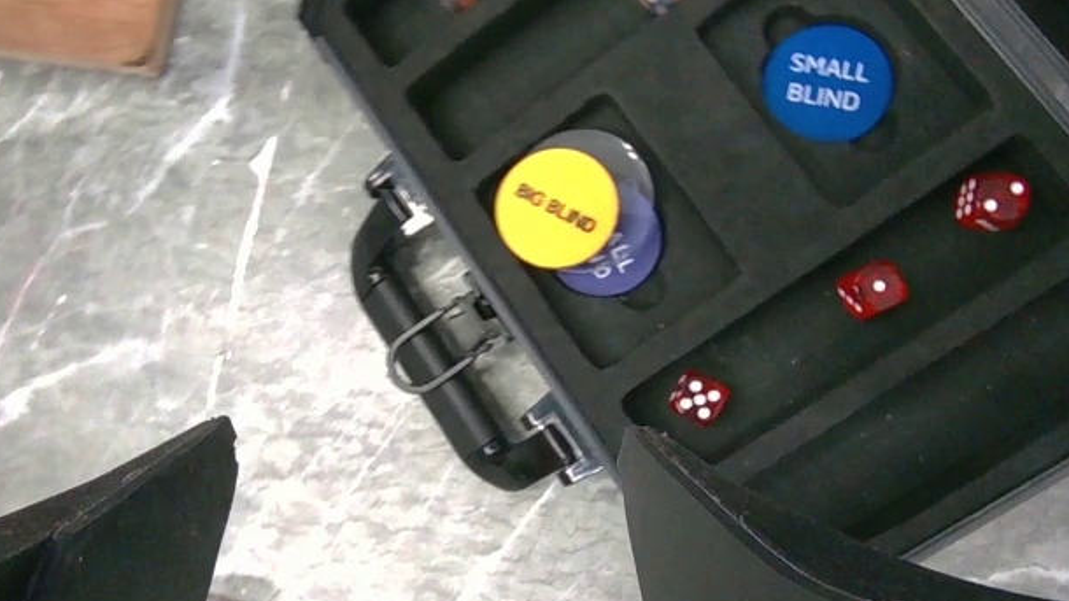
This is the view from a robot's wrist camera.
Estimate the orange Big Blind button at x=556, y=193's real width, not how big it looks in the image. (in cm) 4.9
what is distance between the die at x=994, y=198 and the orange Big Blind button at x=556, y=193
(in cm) 15.9
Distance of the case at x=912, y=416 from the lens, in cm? 29.3
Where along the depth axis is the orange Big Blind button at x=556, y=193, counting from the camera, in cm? 30.2
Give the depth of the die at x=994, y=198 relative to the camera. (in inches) 10.8
